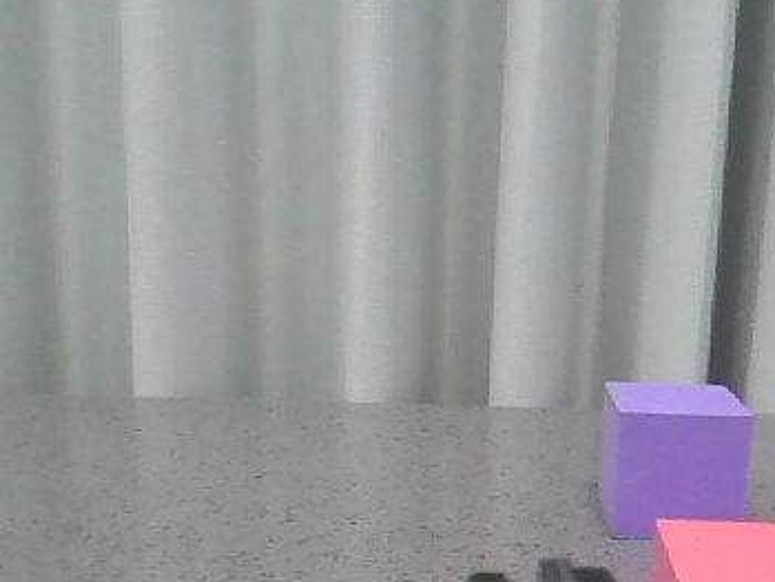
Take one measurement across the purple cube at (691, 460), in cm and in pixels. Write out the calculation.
Real span ≈ 6.5 cm
Edge pixels: (603, 460), (749, 460)
Span in pixels = 749 − 603 = 146 px
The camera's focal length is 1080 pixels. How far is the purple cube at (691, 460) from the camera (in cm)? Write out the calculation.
Depth = focal length × real span ÷ span in pixels = 1080 × 6.5 ÷ 146 = 48.1 cm
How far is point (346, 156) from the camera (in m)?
0.675
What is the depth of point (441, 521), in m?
0.496
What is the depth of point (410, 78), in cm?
67.1
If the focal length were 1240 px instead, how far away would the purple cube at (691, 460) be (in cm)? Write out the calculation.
Depth = focal length × real span ÷ span in pixels = 1240 × 6.5 ÷ 146 = 55.2 cm
